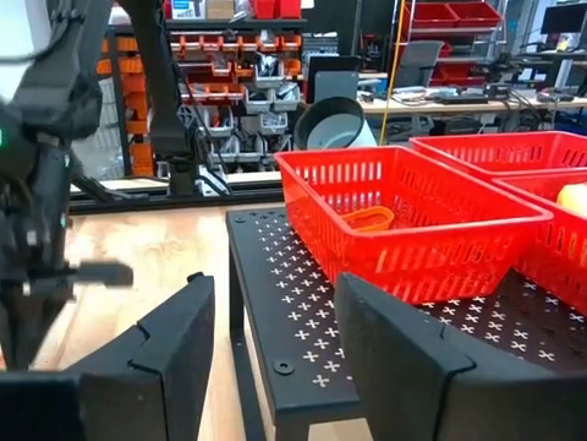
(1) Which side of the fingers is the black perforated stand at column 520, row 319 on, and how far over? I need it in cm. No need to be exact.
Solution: 14 cm to the right
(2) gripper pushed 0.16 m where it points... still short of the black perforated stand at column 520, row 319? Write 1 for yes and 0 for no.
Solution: 0
